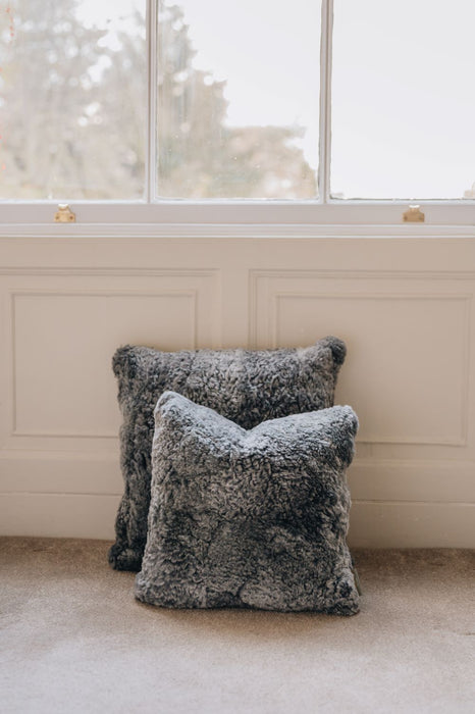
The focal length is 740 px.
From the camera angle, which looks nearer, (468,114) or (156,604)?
(156,604)

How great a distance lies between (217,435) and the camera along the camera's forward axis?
153 cm

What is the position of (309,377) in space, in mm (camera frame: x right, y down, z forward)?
(166, 48, 1723)

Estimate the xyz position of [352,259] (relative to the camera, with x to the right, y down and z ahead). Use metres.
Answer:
(0.28, -0.24, 1.85)

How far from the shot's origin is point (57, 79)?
6.64ft

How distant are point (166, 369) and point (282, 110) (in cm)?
79

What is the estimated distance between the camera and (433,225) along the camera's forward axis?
195 centimetres

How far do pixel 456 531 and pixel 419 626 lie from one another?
0.48 metres

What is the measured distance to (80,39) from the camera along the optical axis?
2010 millimetres

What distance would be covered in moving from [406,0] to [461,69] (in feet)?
0.76

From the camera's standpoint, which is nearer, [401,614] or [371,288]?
[401,614]

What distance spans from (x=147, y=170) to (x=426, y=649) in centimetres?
135

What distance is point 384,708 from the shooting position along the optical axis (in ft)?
3.81

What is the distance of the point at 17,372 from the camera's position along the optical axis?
195cm

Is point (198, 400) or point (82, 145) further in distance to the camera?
point (82, 145)

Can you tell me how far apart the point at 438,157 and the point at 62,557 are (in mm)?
1412

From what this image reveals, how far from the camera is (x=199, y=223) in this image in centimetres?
200

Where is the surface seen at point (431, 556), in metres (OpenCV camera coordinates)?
(0.48, 0.49, 1.83)

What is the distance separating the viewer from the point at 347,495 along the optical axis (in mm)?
1538

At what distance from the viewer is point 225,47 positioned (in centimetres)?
199

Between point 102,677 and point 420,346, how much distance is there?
108 cm
